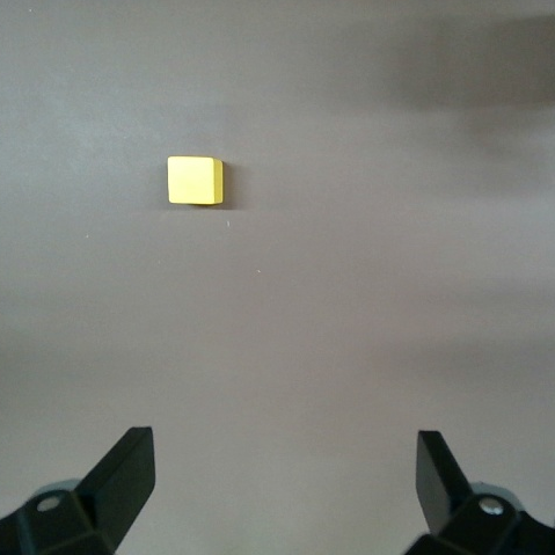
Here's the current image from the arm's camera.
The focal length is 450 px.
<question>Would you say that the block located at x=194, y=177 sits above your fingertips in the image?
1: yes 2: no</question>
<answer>1: yes</answer>
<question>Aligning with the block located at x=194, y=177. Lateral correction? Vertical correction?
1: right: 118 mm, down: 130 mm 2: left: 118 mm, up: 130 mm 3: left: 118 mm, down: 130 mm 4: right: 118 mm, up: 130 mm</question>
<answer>2: left: 118 mm, up: 130 mm</answer>
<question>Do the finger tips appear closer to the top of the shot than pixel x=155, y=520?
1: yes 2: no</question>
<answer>1: yes</answer>
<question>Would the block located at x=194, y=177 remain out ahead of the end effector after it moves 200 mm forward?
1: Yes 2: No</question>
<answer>1: Yes</answer>
